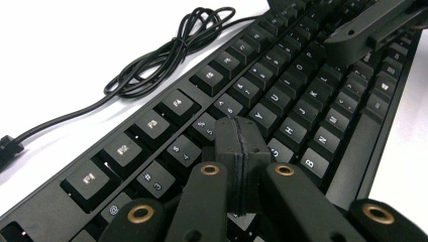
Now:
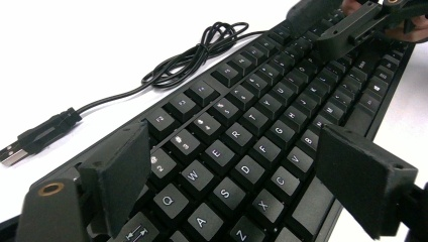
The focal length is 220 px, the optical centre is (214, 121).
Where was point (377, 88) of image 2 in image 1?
[385, 86]
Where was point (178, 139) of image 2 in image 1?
[146, 176]
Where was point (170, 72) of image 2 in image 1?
[140, 76]
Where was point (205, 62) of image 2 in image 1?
[184, 59]
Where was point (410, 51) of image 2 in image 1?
[418, 37]
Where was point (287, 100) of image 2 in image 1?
[283, 110]
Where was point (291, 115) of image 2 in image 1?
[288, 130]
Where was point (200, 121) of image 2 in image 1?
[175, 148]
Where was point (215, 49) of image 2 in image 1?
[195, 43]
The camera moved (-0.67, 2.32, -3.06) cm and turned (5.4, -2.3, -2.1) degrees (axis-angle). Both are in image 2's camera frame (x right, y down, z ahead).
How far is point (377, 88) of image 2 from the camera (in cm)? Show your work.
Match in image 1: (385, 86)
Lens distortion: small
Without the rotation = (385, 86) rotated by (-5.4, 2.3, 2.1) degrees = (399, 113)
Parallax in y = 113 − 88 = 25 px
Pixels from centre = 113 − 121 = -8 px
Depth = (focal length × move down − pixels from centre × move ahead) ÷ parallax = (220 × 2.32 − (-8) × (-3.06)) ÷ 25 = (510.4 − 24.48) ÷ 25 = 485.92 ÷ 25 = 19.4 cm
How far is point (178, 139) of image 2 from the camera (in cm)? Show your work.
Match in image 1: (146, 176)
Lens distortion: small
Without the rotation = (146, 176) rotated by (-5.4, 2.3, 2.1) degrees = (151, 195)
Parallax in y = 195 − 139 = 56 px
Pixels from centre = 195 − 121 = 74 px
Depth = (focal length × move down − pixels from centre × move ahead) ÷ parallax = (220 × 2.32 − 74 × (-3.06)) ÷ 56 = (510.4 − (-226.44)) ÷ 56 = 736.84 ÷ 56 = 13.2 cm
